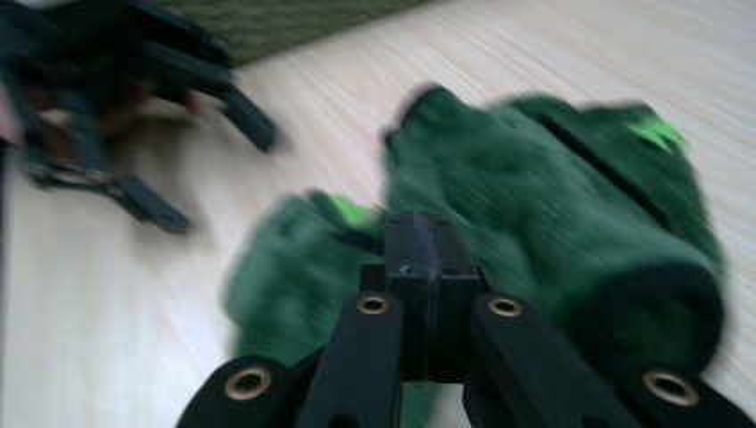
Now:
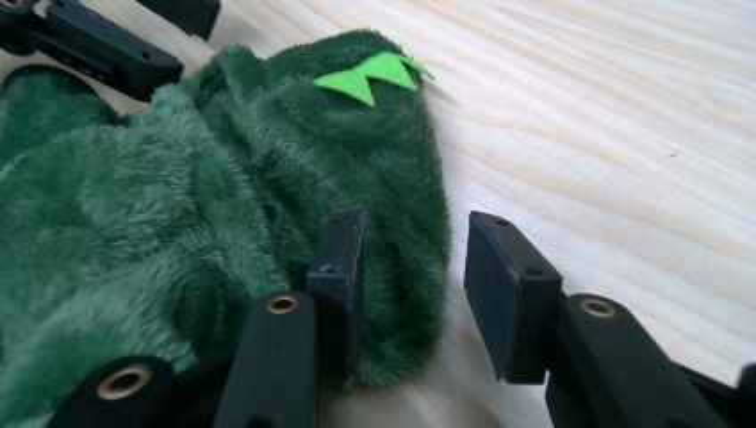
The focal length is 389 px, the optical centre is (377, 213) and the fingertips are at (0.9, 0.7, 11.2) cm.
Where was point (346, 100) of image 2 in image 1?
[649, 145]
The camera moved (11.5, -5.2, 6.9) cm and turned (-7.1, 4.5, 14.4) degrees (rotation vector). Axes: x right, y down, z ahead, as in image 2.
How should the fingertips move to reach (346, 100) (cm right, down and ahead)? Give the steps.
Same point in image 1: (649, 145)
Lens distortion: small
Corrected for the turn = (649, 145) rotated by (7.1, -4.5, -14.4) degrees = (585, 37)
Shift in x = 585 - 346 = 239 px
Pixels from centre = 585 - 377 = 208 px
Depth = (focal length · move right - pixels from centre · move ahead) / shift = (389 · 11.5 - 208 · 6.9) / 239 = (4473.5 - 1435.2) / 239 = 3038.3 / 239 = 12.7 cm
Right of the camera = (x - centre x) · depth / focal length = (346 - 377) · 12.7 / 389 = -1.0 cm
Down from the camera = (y - centre y) · depth / focal length = (100 - 213) · 12.7 / 389 = -3.7 cm
Offset = (right, down, depth) - fingertips = (-1.0, -3.7, 12.7) - (0.9, 0.7, 11.2) = (-1.9, -4.4, 1.5) cm
Is that point where the fingertips would close? no
